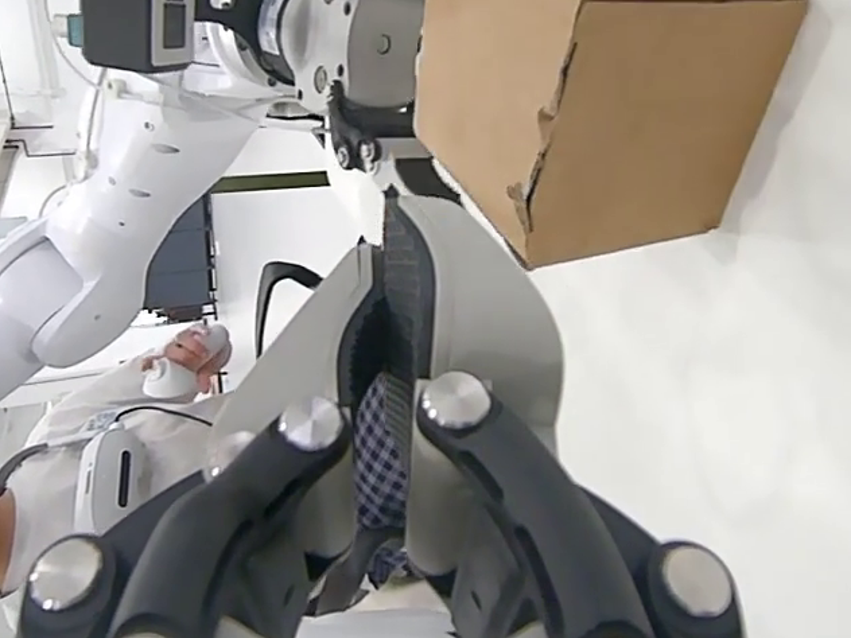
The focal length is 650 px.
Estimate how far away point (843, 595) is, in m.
0.189
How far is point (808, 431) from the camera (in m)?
0.196
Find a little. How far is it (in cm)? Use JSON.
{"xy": [559, 123], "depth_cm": 16.8}
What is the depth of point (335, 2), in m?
0.272
